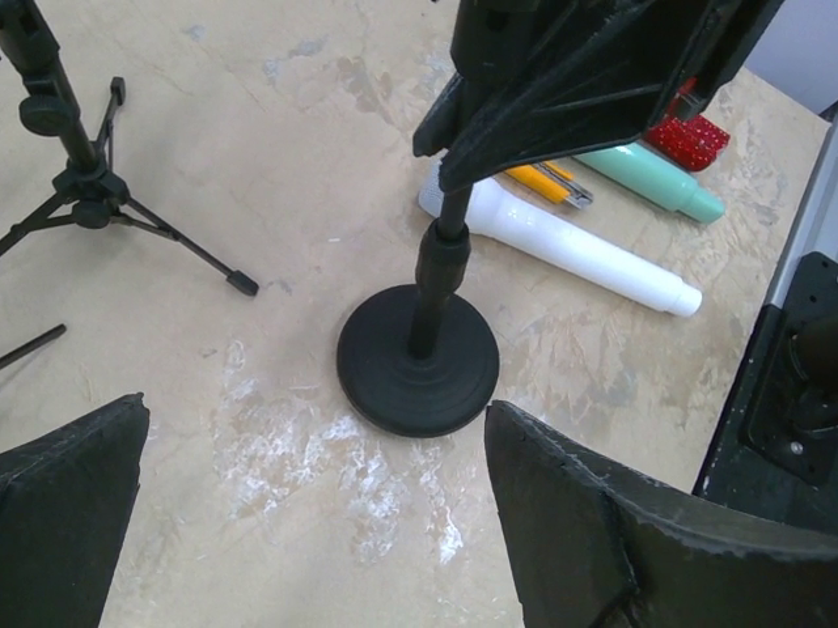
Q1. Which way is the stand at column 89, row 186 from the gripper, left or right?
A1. left

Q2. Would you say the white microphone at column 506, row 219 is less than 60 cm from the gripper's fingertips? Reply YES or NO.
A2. YES

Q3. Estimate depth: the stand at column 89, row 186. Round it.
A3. about 33 cm

